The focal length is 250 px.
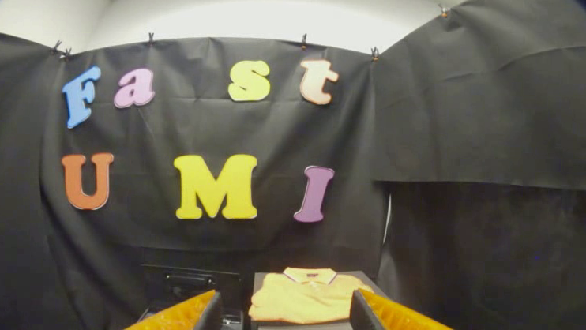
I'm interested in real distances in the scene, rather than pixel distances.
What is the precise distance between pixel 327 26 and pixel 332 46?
17.3cm

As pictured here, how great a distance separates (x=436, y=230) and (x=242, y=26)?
4.685 ft

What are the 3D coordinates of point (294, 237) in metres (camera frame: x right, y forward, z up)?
(0.006, 1.131, -0.380)

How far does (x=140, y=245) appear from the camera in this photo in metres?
0.973

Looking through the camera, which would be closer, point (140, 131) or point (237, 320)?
point (237, 320)

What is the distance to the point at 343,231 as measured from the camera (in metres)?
1.158

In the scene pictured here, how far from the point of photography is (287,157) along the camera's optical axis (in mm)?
1138

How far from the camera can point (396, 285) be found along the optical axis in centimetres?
99.6

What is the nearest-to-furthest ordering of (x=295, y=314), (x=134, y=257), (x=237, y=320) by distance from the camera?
(x=295, y=314), (x=237, y=320), (x=134, y=257)

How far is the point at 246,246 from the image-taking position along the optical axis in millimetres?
1076

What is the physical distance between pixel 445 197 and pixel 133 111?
54.65 inches

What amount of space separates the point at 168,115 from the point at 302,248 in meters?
0.944

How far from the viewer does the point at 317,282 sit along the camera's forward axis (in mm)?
691

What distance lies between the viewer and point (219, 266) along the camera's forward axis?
3.439 feet

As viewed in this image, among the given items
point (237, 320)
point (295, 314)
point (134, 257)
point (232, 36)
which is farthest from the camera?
point (232, 36)

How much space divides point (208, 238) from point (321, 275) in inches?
22.10

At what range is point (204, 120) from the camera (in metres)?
1.072

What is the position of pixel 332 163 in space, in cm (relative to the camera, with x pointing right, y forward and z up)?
(18.2, 117.8, 0.8)

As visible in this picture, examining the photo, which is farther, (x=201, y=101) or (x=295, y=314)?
(x=201, y=101)

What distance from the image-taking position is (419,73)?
87.0cm

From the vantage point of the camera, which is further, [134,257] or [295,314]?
[134,257]

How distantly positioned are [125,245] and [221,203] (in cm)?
55.0

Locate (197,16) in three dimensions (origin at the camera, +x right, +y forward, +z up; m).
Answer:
(-0.512, 1.088, 0.959)
